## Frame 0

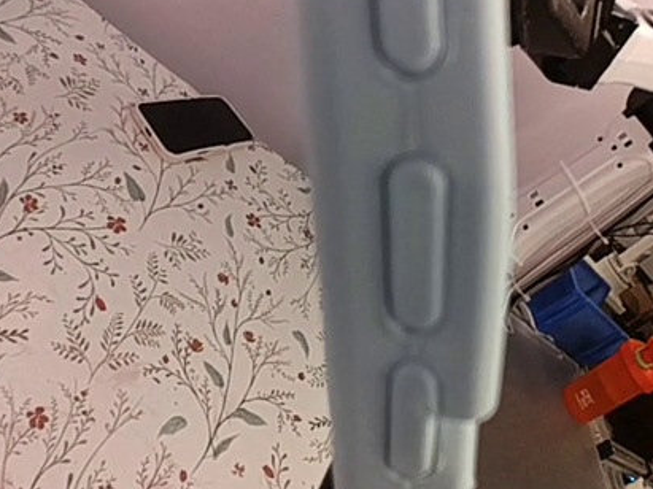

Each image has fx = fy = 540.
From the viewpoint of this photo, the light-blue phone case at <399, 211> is 0.04 m away.
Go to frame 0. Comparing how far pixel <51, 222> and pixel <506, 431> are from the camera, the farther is pixel <506, 431>.
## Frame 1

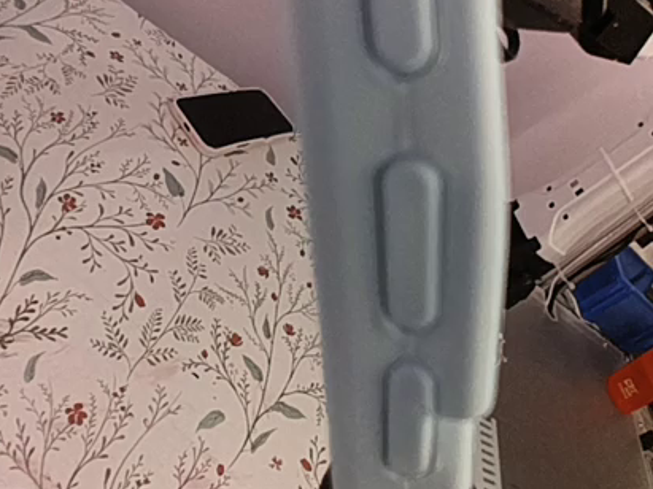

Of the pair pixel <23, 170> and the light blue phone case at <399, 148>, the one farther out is pixel <23, 170>.
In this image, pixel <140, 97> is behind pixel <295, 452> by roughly 0.12 m.
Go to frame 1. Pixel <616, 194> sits 0.44 m from the camera.
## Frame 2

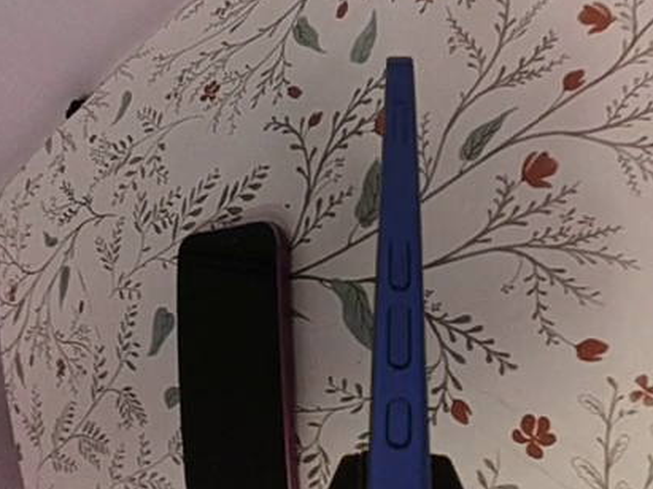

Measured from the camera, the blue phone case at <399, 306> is 0.08 m away.
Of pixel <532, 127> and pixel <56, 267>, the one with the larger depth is pixel <56, 267>.
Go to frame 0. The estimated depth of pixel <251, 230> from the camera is 0.53 m.
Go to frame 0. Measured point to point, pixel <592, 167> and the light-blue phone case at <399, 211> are 0.50 m apart.
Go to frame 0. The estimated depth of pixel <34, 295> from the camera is 0.33 m.
